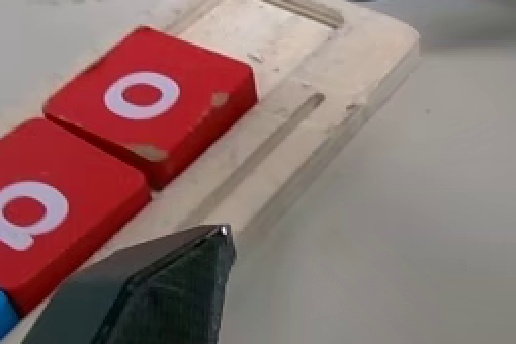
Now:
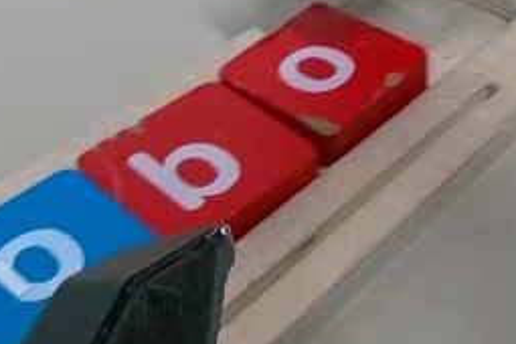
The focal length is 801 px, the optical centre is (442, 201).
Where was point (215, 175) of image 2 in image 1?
[43, 212]
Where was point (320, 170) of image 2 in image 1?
[152, 196]
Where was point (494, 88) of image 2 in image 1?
[320, 97]
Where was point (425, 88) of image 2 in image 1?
[255, 103]
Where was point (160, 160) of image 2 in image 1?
out of view
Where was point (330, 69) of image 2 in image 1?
[156, 94]
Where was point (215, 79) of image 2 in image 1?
[39, 115]
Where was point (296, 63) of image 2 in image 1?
[121, 91]
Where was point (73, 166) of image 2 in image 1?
out of view
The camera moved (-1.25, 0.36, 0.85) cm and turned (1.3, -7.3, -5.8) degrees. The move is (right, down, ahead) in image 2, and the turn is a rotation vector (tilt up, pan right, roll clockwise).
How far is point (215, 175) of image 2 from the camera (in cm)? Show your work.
Match in image 1: (43, 212)
Lens distortion: too large to triangulate
Depth by eye ~ 13.7 cm
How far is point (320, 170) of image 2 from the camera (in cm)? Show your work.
Match in image 1: (152, 196)
Lens distortion: small
Corrected for the turn = (152, 196) rotated by (-1.3, 7.3, 5.8) degrees = (264, 191)
Disparity in x = 264 - 320 = -56 px
Pixels from centre = 264 - 442 = -178 px
Depth = (focal length * move right - pixels from centre * move ahead) / disparity = (801 * (-1.25) - (-178) * 0.85) / (-56) = (-1001.25 - (-151.3)) / (-56) = -849.95 / (-56) = 15.2 cm
